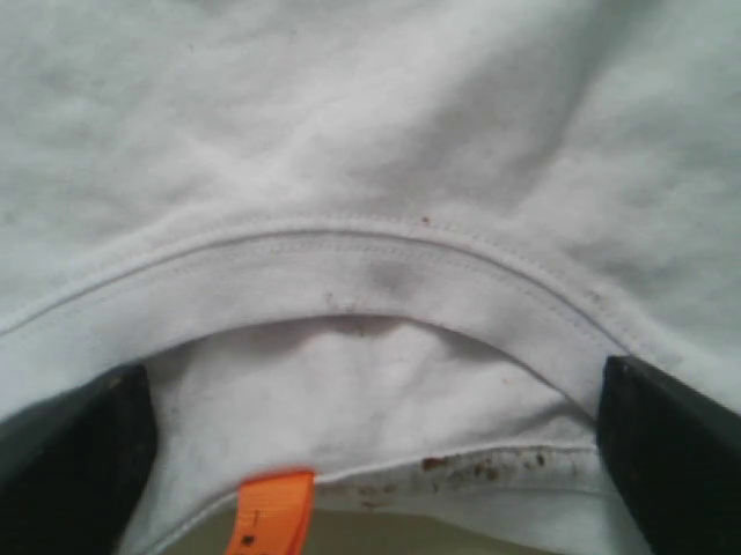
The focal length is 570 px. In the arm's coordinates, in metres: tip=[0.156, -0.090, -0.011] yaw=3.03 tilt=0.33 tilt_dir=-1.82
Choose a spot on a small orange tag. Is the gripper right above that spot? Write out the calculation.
Small orange tag: at (276, 511)
Spot straight below the gripper: (376, 403)
Offset right in the picture: about -0.019 m
Offset up in the picture: about -0.015 m
Picture right, in the arm's axes = (cos(yaw), sin(yaw)) = (cos(3.03), sin(3.03)) = (-0.994, 0.111)
Picture up, in the arm's axes = (-sin(yaw), cos(yaw)) = (-0.111, -0.994)
Move = offset right * picture right + offset up * picture up = -0.019 * (-0.994, 0.111) + (-0.015) * (-0.111, -0.994) = (0.021, 0.013) m
Target = tip + move = (0.156, -0.090) + (0.021, 0.013) = (0.177, -0.077) m
Length of the move = sqrt(0.021^2 + 0.013^2) = 0.025 m
Lined up (within 0.02 m)? 0.025 >= 0.02, so no
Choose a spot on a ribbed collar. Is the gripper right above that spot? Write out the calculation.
Ribbed collar: at (349, 272)
Spot straight below the gripper: (376, 403)
Offset right in the picture: about -0.006 m
Offset up in the picture: about 0.027 m
Picture right, in the arm's axes = (cos(yaw), sin(yaw)) = (cos(3.03), sin(3.03)) = (-0.994, 0.111)
Picture up, in the arm's axes = (-sin(yaw), cos(yaw)) = (-0.111, -0.994)
Move = offset right * picture right + offset up * picture up = -0.006 * (-0.994, 0.111) + 0.027 * (-0.111, -0.994) = (0.003, -0.028) m
Target = tip + move = (0.156, -0.090) + (0.003, -0.028) = (0.159, -0.118) m
Length of the move = sqrt(0.003^2 + (-0.028)^2) = 0.028 m
Lined up (within 0.02 m)? 0.028 >= 0.02, so no
